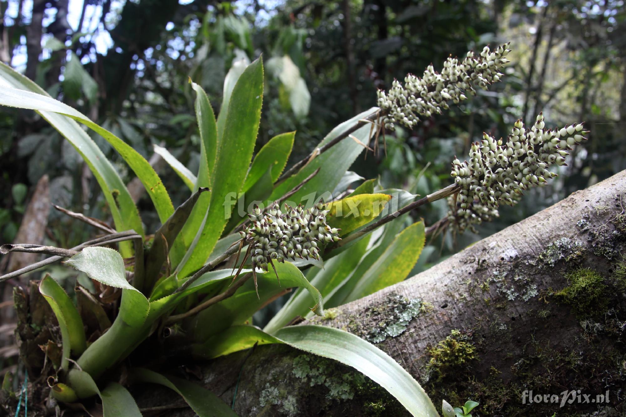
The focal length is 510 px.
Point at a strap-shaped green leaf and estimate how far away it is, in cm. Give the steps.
Position in the image: (231, 160)
Edge pixels: (188, 274), (259, 58)
Apparent span = sqrt((259 - 188)^2 + (274 - 58)^2) = 227 px
Real span ≈ 32.0 cm
Distance from the camera = focal length * real span / apparent span = 510 * 32.0 / 227 = 71.9 cm
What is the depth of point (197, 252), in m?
0.716
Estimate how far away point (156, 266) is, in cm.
73.6
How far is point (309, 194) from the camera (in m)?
0.770
